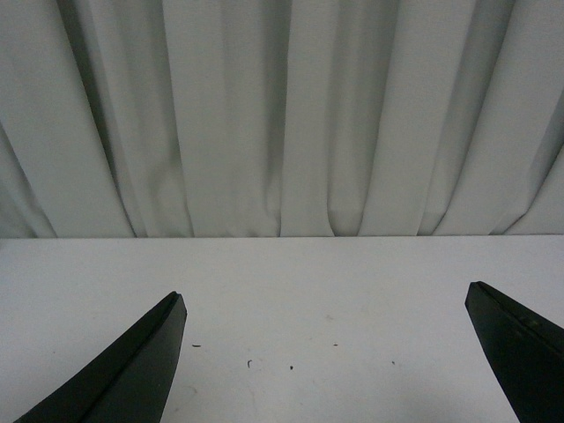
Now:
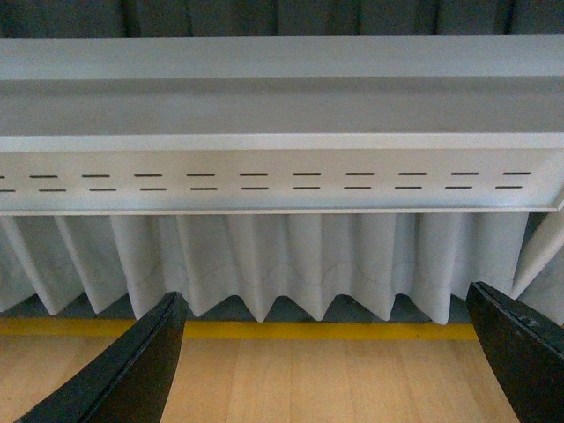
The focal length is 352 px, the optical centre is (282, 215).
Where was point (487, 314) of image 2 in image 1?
on the gripper
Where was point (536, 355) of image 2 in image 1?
on the gripper
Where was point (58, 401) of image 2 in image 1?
on the gripper
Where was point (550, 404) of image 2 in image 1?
on the gripper
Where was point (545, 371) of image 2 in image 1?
on the gripper
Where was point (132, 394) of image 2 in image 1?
on the gripper
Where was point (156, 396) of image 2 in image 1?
on the gripper
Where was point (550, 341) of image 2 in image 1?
on the gripper
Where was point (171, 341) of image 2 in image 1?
on the gripper
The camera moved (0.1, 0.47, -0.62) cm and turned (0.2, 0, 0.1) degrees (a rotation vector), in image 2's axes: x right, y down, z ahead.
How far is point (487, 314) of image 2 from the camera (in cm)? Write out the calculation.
Same point in image 1: it moves with the camera, so can't triangulate
Depth by eye: about 9.0 cm
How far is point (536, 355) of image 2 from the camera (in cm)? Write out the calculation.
Same point in image 1: it moves with the camera, so can't triangulate
Depth by eye: about 7.4 cm
